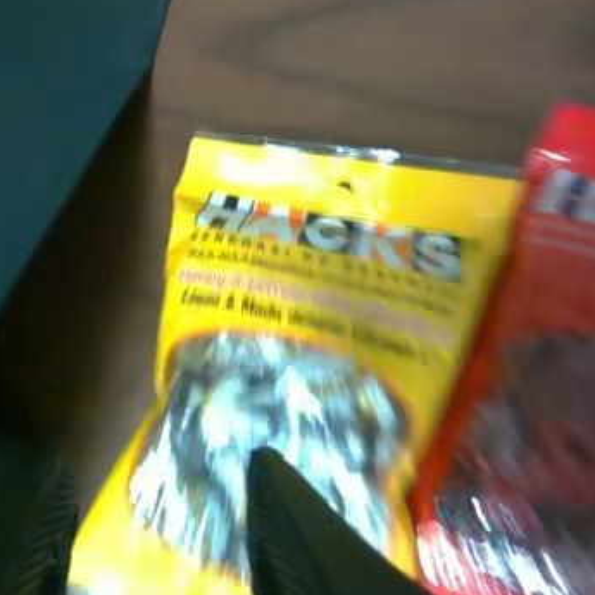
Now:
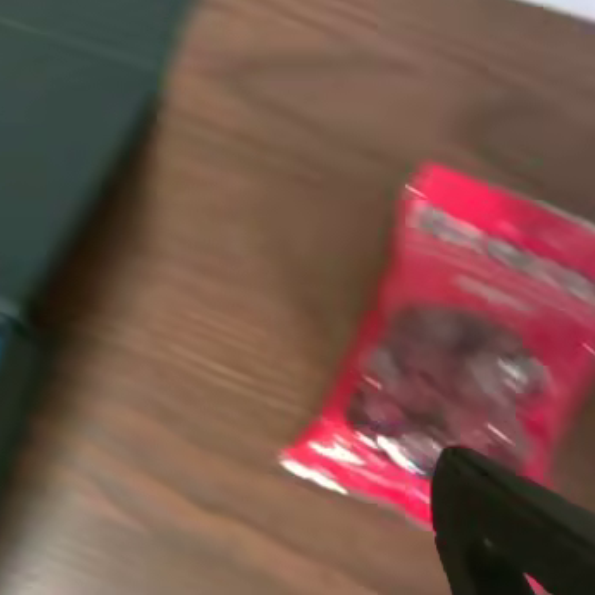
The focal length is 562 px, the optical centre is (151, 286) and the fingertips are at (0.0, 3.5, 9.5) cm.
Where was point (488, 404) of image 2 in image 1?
out of view
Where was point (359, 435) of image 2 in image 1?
[466, 553]
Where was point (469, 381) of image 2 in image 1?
out of view
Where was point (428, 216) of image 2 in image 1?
[571, 190]
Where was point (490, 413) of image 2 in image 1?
out of view
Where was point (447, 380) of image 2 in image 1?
out of view
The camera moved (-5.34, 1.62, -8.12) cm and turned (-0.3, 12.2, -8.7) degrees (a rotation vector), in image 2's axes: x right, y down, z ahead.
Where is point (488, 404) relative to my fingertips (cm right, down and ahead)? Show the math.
Same point in image 1: out of view, so can't triangulate
Depth: about 24.4 cm
Right of the camera: about 14.8 cm
Down from the camera: about 5.2 cm
Offset = (right, down, depth) - fingertips = (14.8, 5.2, 24.4) - (0.0, 3.5, 9.5) = (14.8, 1.7, 14.9) cm
Between the fingers? no
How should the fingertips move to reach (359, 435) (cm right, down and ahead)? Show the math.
Same point in image 1: (466, 553)
Lens distortion: small
Without the rotation = (466, 553) rotated by (0.3, -12.2, 8.7) degrees = (285, 560)
Parallax in y = 560 - 435 = 125 px
Pixels from centre = 560 - 286 = 274 px
Depth = (focal length * move down - pixels from centre * move ahead) / parallax = (562 * 1.62 - 274 * (-8.12)) / 125 = (910.44 - (-2224.88)) / 125 = 3135.32 / 125 = 25.1 cm
Right of the camera = (x - centre x) * depth / focal length = (359 - 151) * 25.1 / 562 = 9.3 cm
Down from the camera = (y - centre y) * depth / focal length = (435 - 286) * 25.1 / 562 = 6.7 cm
Offset = (right, down, depth) - fingertips = (9.3, 6.7, 25.1) - (0.0, 3.5, 9.5) = (9.3, 3.2, 15.6) cm
Between the fingers? no
